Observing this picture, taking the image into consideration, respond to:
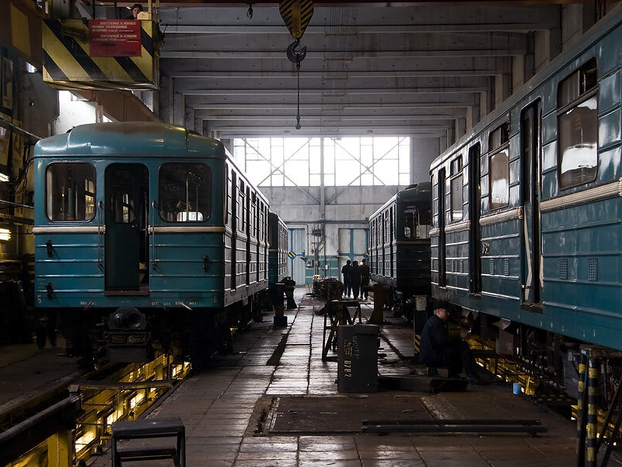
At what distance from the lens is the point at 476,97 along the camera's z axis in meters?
21.9

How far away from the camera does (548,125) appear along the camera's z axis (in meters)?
6.27

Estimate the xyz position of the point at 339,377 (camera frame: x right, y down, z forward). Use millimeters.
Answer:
(320, 1618, 8203)

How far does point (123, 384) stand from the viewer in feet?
26.0

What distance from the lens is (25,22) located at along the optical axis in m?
12.5

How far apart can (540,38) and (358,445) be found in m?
12.5

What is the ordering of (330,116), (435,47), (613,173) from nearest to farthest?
1. (613,173)
2. (435,47)
3. (330,116)

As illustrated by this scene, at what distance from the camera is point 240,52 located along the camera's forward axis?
16.7 meters

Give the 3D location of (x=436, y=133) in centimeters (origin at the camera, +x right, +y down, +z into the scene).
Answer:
(468, -372, 2709)

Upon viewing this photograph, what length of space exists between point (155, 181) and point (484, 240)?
4.18m

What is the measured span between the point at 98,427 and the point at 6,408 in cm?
145

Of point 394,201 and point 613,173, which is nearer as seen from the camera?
point 613,173

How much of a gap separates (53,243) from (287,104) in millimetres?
13429

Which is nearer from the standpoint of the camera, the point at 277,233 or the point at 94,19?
the point at 94,19

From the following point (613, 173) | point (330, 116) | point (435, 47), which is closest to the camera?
point (613, 173)

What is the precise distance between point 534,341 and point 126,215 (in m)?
5.59

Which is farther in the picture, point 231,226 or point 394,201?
point 394,201

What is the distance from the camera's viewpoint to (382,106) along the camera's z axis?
21812mm

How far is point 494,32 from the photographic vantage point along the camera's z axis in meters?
16.5

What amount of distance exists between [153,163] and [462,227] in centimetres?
409

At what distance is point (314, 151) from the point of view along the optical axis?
3675 cm

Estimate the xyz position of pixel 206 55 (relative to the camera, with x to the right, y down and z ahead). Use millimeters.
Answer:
(-2406, -4087, 16734)

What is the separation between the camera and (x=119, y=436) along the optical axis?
13.4ft
